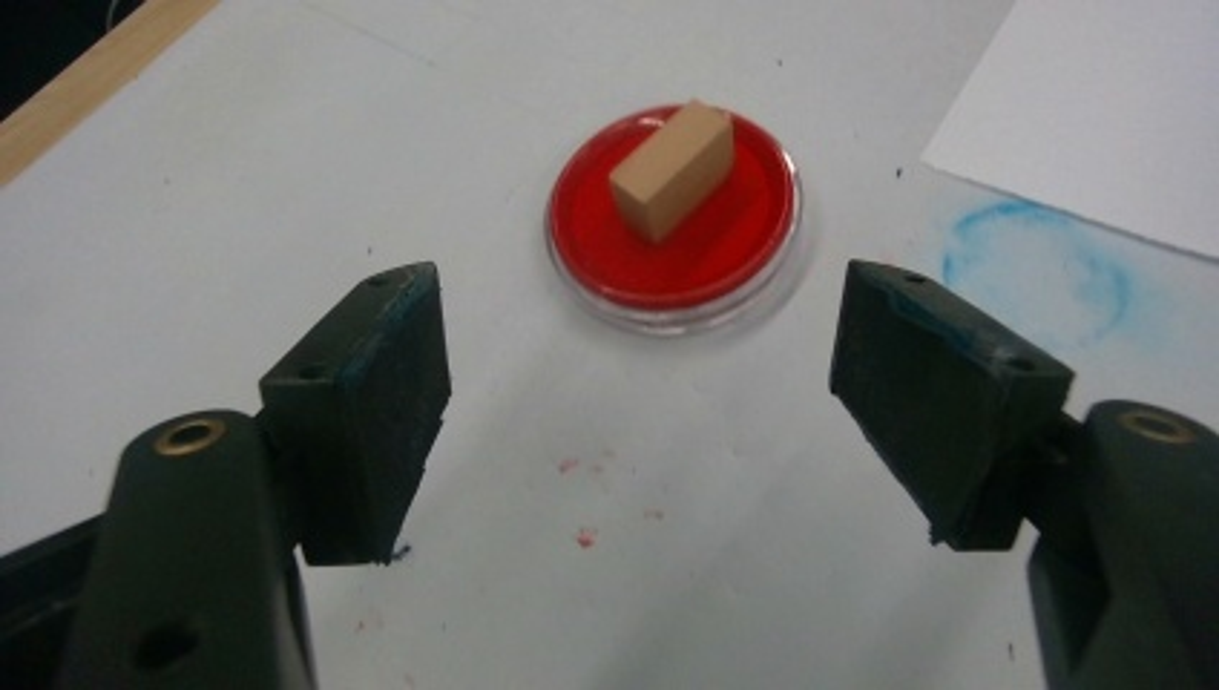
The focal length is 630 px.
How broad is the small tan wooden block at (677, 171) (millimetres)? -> Width-wise, the small tan wooden block at (677, 171) comes in at 23 millimetres.
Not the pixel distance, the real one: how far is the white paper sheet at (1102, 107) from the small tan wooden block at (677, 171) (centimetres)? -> The small tan wooden block at (677, 171) lies at a distance from the white paper sheet at (1102, 107) of about 13.7 centimetres.
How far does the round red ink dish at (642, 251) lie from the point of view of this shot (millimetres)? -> The round red ink dish at (642, 251) is at a depth of 189 millimetres.
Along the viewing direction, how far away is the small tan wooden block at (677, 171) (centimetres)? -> From where the picture was taken, the small tan wooden block at (677, 171) is about 16.9 centimetres away.
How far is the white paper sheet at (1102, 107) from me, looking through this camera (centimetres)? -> The white paper sheet at (1102, 107) appears at a camera distance of 19.0 centimetres.
